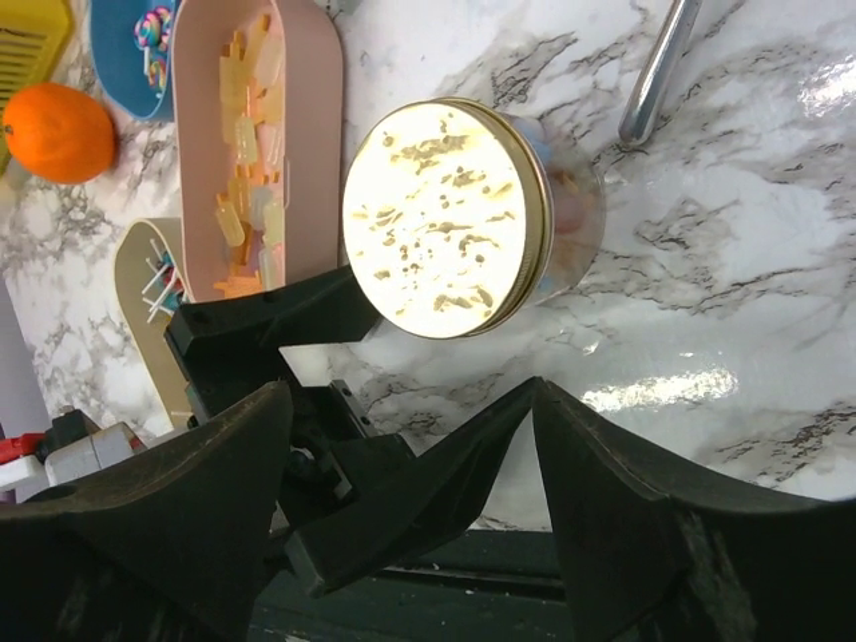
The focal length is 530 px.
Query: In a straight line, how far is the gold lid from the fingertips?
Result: I estimate 66 mm.
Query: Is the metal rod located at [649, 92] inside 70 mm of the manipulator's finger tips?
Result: Nope
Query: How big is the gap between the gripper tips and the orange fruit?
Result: Close to 404 mm.
